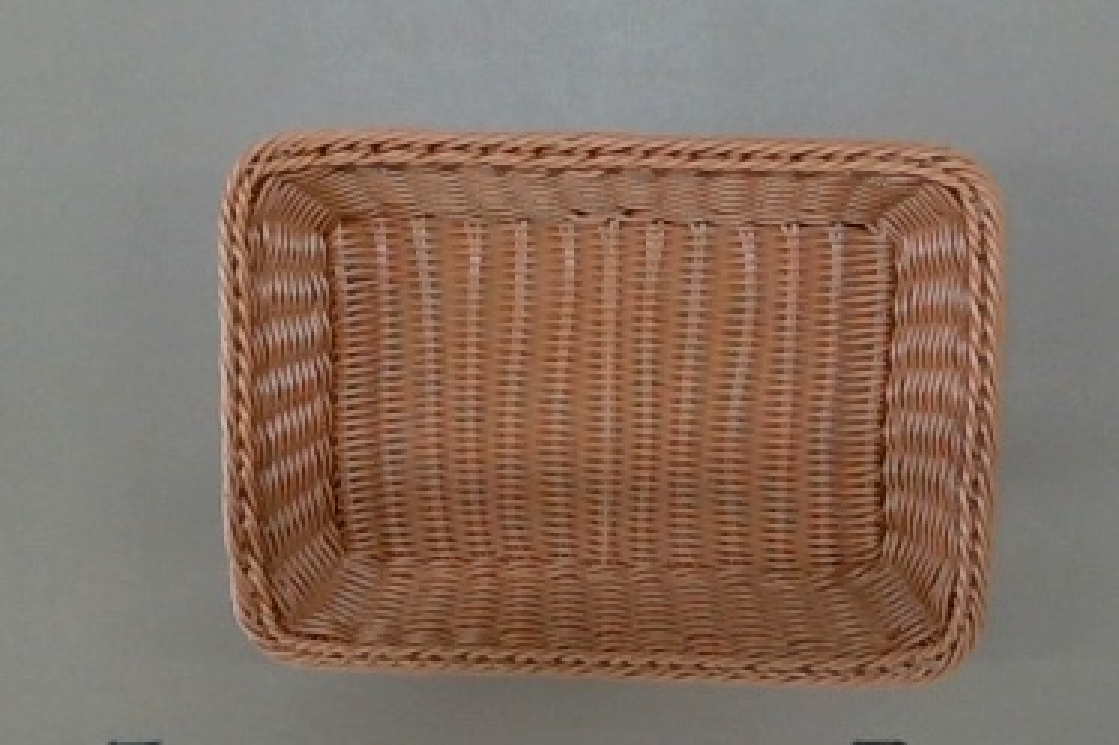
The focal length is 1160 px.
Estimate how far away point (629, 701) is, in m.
0.592
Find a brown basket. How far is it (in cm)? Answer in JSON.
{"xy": [590, 405], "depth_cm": 57.5}
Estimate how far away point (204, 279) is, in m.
0.575
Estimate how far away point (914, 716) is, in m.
0.589
